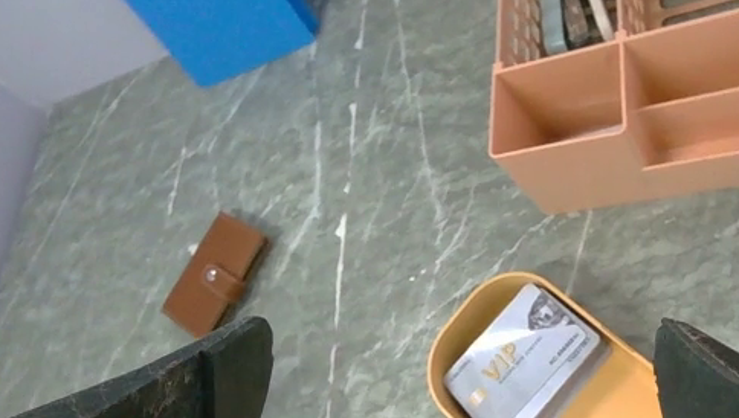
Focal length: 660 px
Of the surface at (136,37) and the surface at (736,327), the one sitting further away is the surface at (136,37).
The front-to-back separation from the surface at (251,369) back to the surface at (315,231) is 0.443 meters.
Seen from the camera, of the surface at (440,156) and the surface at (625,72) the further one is the surface at (440,156).
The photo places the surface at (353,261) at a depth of 0.547 meters.
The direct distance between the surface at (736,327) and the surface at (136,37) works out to 0.731 meters.
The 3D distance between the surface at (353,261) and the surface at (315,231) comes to 0.057 meters.
